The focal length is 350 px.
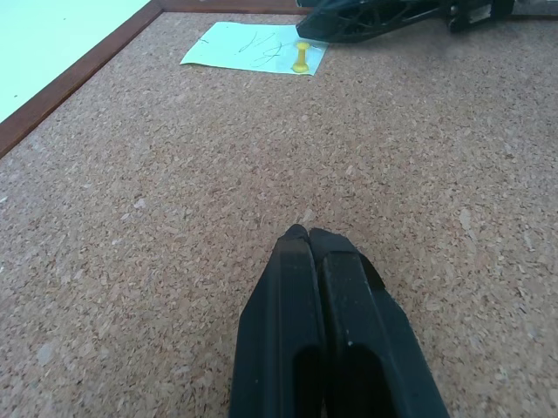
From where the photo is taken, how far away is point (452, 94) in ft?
0.474

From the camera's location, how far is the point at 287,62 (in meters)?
0.175

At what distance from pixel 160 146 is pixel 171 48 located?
9.0 cm

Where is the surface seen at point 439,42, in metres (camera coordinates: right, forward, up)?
(0.083, 0.172, 0.087)

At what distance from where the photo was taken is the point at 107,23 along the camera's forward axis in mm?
263

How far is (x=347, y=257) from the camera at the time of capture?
0.081m

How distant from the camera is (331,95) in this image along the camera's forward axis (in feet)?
0.502

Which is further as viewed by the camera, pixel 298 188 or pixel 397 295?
pixel 298 188

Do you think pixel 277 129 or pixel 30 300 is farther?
pixel 277 129

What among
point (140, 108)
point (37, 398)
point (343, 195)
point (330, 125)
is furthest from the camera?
point (140, 108)

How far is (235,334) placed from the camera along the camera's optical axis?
0.091 meters

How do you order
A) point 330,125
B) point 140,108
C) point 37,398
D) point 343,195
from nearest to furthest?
1. point 37,398
2. point 343,195
3. point 330,125
4. point 140,108

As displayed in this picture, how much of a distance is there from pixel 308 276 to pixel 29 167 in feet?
0.450

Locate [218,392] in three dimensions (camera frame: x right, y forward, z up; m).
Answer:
(-0.015, 0.083, -0.044)

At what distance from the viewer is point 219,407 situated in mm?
81

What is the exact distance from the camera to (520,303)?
0.289ft

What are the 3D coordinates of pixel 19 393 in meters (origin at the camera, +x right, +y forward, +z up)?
(-0.067, 0.088, -0.047)

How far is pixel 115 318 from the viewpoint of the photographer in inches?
3.85

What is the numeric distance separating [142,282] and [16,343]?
0.124 feet

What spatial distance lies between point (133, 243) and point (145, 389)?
0.047 metres

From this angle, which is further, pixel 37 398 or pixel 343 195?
pixel 343 195

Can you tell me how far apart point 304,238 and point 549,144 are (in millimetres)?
100

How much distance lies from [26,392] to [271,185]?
0.092 metres
